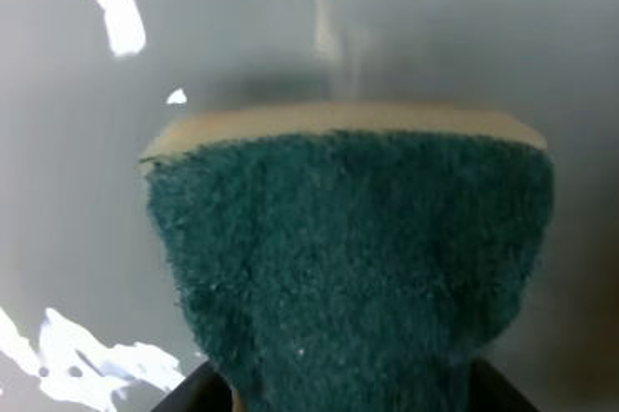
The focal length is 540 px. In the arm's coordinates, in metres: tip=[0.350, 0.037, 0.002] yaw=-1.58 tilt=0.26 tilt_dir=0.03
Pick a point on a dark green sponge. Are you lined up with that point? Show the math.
Dark green sponge: at (352, 237)
Going straight down, the gripper lands at: (342, 390)
Error right in the picture ≈ 0.002 m
Error up in the picture ≈ 0.032 m
Picture right, in the arm's axes = (cos(yaw), sin(yaw)) = (cos(-1.58), sin(-1.58)) = (-0.009, -1.000)
Picture up, in the arm's axes = (-sin(yaw), cos(yaw)) = (1.000, -0.009)
Move = error right × picture right + error up × picture up = 0.002 × (-0.009, -1.000) + 0.032 × (1.000, -0.009) = (0.032, -0.002) m
Target = tip + move = (0.350, 0.037) + (0.032, -0.002) = (0.382, 0.035) m
Distance to move = √(0.032² + (-0.002)²) = 0.032 m
Lined up (within 0.02 m)? 0.032 ≥ 0.02, so no
